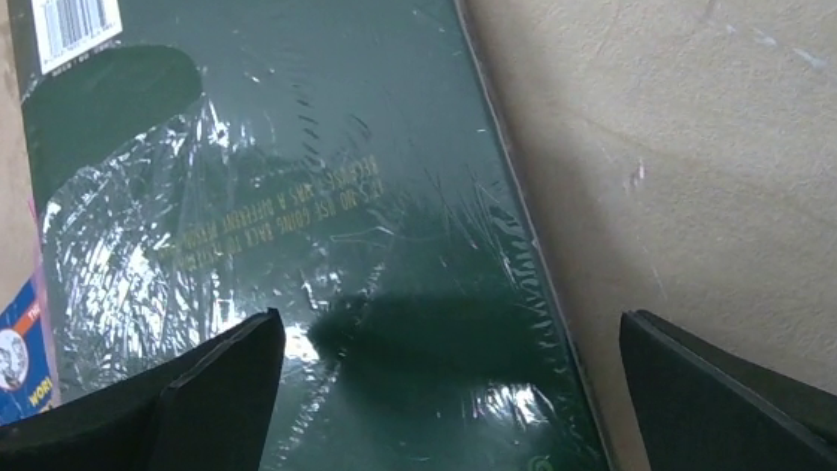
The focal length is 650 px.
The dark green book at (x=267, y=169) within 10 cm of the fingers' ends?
yes
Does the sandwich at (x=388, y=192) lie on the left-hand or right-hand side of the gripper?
I don't see a sandwich.
